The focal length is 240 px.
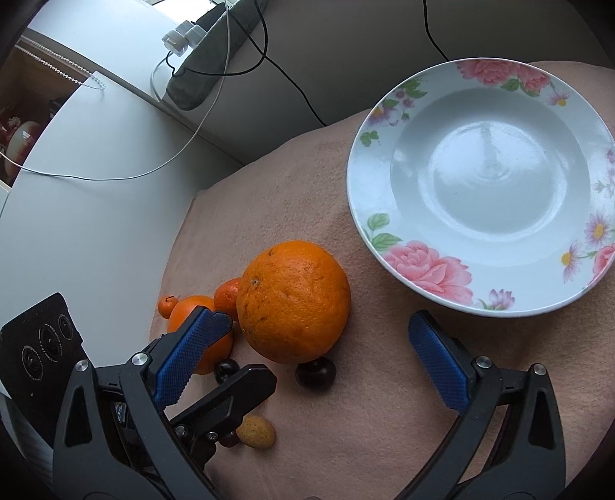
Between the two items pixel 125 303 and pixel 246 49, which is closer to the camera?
pixel 246 49

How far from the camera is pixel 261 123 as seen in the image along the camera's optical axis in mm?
412

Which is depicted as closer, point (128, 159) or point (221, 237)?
point (221, 237)

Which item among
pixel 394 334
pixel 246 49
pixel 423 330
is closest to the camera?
pixel 423 330

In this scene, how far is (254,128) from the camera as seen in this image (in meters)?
0.428

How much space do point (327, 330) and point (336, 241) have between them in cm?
7.5

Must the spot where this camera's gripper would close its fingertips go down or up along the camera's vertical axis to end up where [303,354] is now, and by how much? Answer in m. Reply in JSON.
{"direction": "down", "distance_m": 0.019}

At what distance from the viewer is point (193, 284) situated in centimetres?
30.1

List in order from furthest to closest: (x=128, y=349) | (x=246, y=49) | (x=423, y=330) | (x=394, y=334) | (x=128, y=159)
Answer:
(x=128, y=159), (x=128, y=349), (x=246, y=49), (x=394, y=334), (x=423, y=330)

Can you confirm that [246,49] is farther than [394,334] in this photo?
Yes

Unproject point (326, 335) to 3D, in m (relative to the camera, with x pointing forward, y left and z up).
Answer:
(0.109, -0.009, -0.045)

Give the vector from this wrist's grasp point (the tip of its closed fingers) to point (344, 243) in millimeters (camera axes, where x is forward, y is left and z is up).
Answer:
(36, -24, 36)

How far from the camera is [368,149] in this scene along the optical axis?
0.146m

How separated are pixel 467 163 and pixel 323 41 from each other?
272mm

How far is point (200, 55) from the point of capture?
0.888ft

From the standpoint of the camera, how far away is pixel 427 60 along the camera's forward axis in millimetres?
227

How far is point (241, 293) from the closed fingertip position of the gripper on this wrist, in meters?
0.040

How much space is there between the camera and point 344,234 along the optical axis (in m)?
0.168

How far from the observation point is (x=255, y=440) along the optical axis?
0.387ft

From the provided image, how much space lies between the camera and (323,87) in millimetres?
314

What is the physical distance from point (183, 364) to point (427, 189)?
0.515 feet

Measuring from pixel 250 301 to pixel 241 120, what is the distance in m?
0.413

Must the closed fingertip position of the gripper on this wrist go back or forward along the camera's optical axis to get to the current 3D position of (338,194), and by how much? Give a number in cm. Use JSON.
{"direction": "forward", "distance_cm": 5.6}

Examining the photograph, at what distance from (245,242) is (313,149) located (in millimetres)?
123

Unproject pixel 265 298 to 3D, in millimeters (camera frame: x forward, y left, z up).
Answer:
(113, 21, -27)

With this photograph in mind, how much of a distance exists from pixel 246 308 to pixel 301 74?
34.3cm

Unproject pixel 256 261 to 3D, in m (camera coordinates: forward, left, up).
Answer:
(0.135, 0.030, -0.010)
